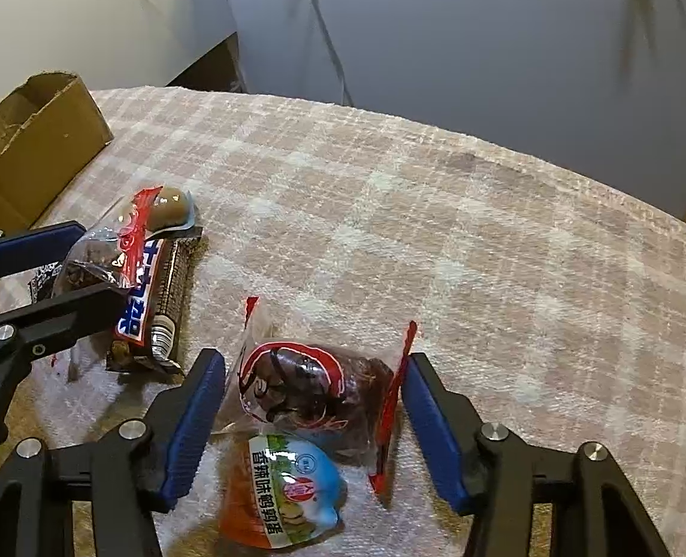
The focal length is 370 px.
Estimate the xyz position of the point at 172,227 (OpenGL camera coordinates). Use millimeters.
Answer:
(-83, 25, -166)

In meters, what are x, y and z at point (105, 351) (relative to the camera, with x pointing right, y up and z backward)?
(-0.113, -0.036, -0.148)

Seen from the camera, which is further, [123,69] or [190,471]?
[123,69]

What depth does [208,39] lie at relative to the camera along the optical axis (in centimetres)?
56.0

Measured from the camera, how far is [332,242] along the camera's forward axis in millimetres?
167

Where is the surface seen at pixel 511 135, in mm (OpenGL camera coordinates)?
(299, 245, -563)

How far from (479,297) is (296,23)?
639 millimetres

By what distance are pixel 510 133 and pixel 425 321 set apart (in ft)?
1.829

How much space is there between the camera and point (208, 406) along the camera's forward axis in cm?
9.5

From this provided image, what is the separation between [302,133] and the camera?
0.682 ft

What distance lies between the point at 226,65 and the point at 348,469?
0.804 m

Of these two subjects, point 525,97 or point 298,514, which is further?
point 525,97

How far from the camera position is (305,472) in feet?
0.343

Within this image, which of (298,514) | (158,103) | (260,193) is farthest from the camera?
(158,103)

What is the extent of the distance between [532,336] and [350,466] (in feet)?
0.285

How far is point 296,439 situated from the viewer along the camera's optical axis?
0.111 metres

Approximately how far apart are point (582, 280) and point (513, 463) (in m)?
0.114

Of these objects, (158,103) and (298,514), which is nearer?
(298,514)

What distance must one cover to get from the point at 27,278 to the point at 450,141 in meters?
0.279

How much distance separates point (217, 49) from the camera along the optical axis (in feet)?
2.049

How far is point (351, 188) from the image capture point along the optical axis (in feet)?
0.596

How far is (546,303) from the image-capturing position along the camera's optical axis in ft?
0.464

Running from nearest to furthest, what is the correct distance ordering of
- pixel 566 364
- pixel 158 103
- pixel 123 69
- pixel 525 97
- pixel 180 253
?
pixel 566 364, pixel 180 253, pixel 158 103, pixel 123 69, pixel 525 97
